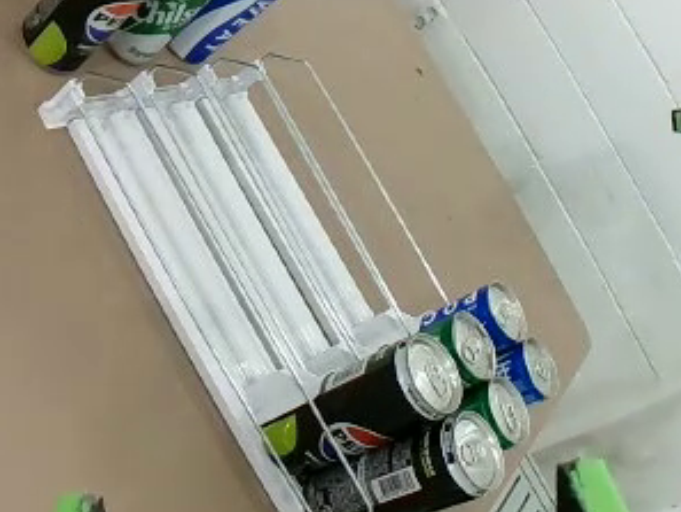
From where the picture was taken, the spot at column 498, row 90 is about 2117 mm away.
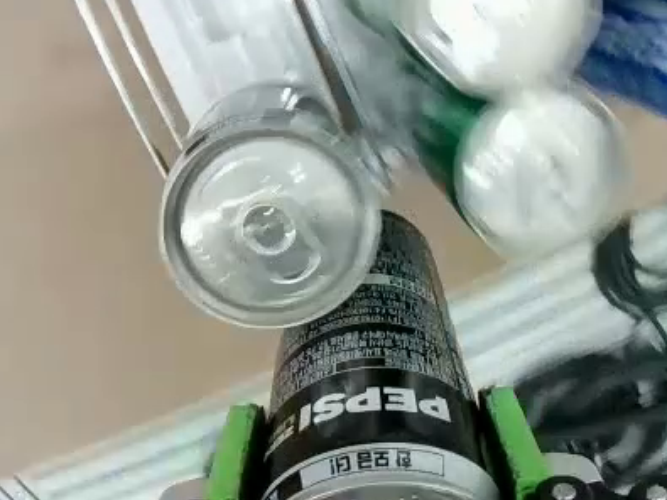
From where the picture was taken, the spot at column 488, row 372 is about 568 mm away.
